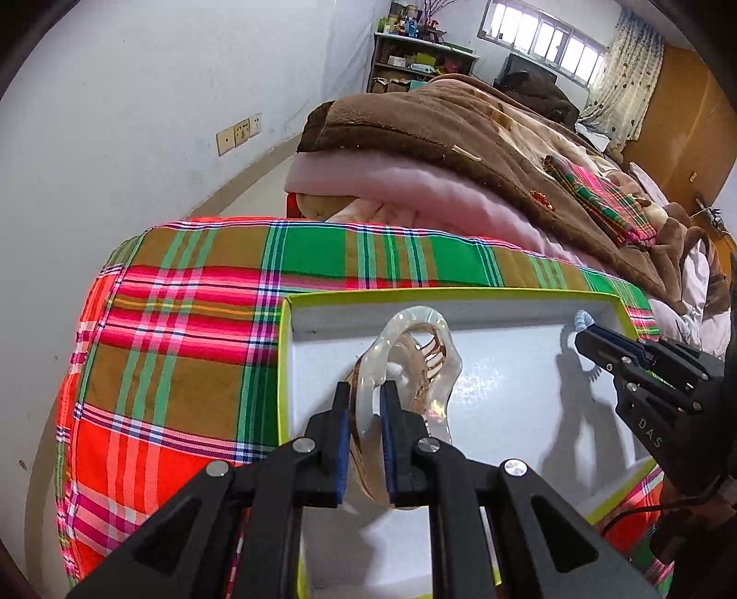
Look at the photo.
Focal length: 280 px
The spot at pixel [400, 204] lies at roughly 0.34m from the camera.
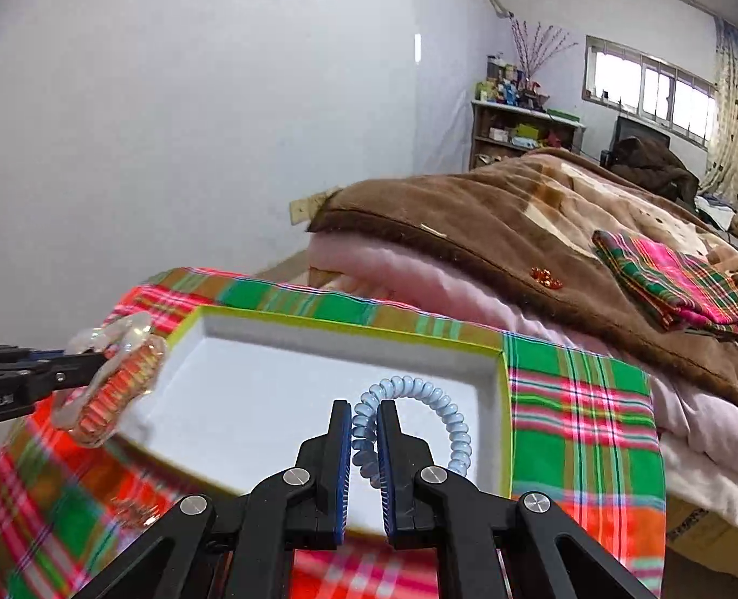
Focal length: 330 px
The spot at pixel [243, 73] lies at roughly 0.80m from the camera.
